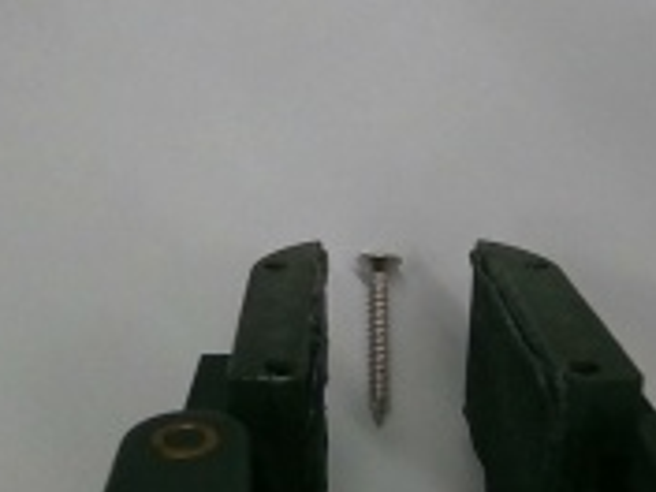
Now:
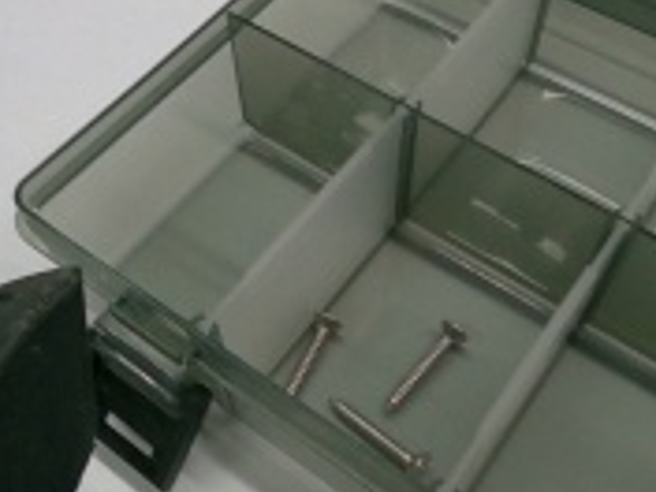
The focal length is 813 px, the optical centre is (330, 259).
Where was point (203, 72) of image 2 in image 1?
out of view
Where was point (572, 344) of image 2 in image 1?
out of view
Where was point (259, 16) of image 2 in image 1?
out of view
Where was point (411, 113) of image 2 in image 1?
out of view
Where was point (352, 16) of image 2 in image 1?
out of view
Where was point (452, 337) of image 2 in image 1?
out of view
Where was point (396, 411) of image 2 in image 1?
out of view
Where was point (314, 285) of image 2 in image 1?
out of view
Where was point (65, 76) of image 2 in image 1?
out of view
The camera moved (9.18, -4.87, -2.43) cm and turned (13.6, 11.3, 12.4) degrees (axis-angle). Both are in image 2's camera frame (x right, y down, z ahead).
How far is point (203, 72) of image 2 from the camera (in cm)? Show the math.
Same point in image 1: out of view, so can't triangulate
Depth ≈ 18.1 cm
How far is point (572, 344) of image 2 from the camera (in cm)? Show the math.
Same point in image 1: out of view, so can't triangulate
Depth ≈ 17.8 cm
